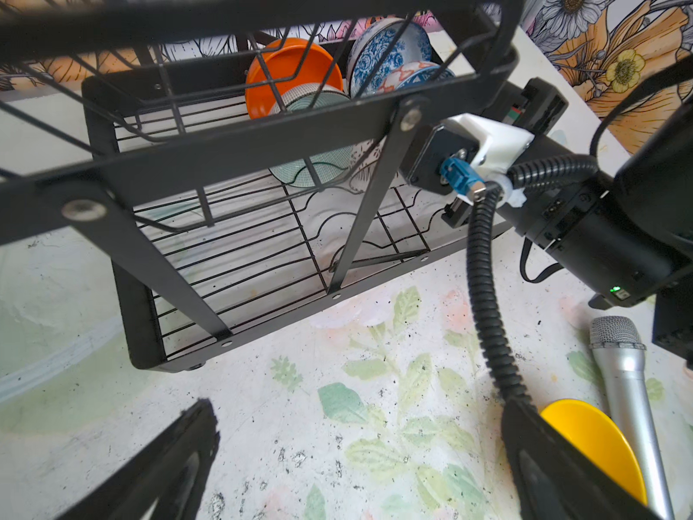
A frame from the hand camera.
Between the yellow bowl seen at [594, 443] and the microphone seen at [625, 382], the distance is 3.3 in.
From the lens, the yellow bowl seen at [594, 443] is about 10.5 in away.
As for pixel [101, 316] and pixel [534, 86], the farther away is pixel [101, 316].
